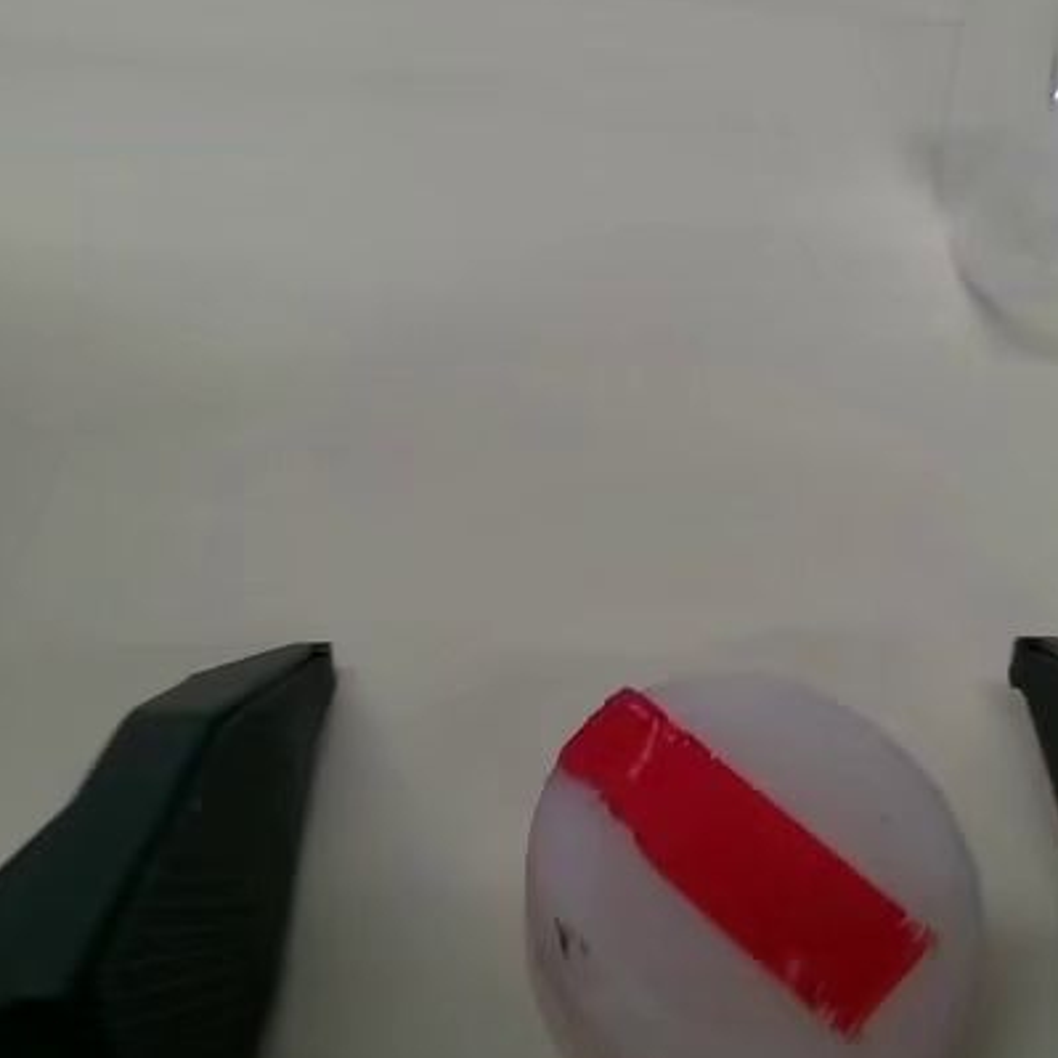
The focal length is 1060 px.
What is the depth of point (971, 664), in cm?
11.4
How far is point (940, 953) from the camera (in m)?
0.081
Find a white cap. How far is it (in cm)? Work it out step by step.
Position in the image: (754, 924)
Edges: (528, 930), (979, 930)
Apparent size = 979 - 528 = 451 px
Actual size: about 3.4 cm
Depth = focal length * actual size / apparent size = 1060 * 3.4 / 451 = 8.0 cm
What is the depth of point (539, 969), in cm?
8.4
